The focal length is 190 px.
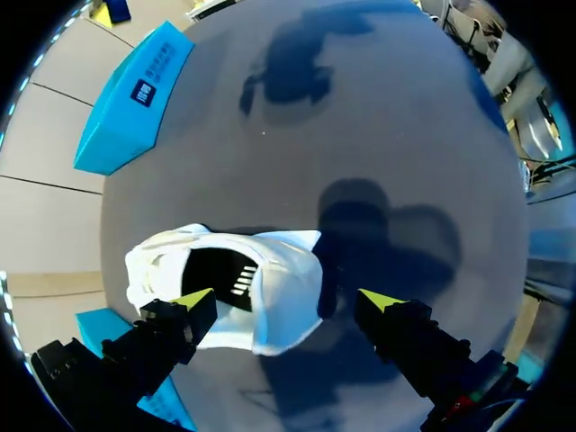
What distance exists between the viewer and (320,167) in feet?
0.644

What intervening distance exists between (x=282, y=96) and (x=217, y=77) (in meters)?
0.161

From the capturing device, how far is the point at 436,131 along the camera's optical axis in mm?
157

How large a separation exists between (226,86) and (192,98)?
0.270 feet

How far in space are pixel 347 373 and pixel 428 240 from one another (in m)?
0.179

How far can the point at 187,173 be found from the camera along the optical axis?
0.828 ft

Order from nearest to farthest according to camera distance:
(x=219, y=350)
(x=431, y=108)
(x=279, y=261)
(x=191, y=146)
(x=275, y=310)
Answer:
(x=275, y=310)
(x=279, y=261)
(x=431, y=108)
(x=219, y=350)
(x=191, y=146)

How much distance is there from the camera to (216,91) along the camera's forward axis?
25.6cm

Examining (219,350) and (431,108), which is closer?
(431,108)

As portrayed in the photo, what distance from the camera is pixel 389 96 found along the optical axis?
6.94 inches

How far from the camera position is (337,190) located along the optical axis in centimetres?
18.9

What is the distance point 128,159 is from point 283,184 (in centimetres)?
39.5

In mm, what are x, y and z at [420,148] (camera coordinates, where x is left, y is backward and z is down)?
(-150, -164, -80)

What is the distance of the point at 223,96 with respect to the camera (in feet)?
0.816

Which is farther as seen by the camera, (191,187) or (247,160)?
(191,187)

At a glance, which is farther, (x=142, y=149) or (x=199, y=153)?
(x=142, y=149)

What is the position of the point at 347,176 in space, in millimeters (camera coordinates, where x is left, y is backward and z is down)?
(-64, -187, -45)

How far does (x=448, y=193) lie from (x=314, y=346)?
0.228 metres

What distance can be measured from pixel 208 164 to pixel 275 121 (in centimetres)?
10.9

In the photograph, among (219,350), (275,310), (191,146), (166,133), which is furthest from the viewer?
(166,133)

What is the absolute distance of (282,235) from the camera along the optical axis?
18.8 centimetres

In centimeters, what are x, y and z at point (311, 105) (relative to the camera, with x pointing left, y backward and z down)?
(-3.1, -20.5, -14.2)

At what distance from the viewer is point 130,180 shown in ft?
1.036
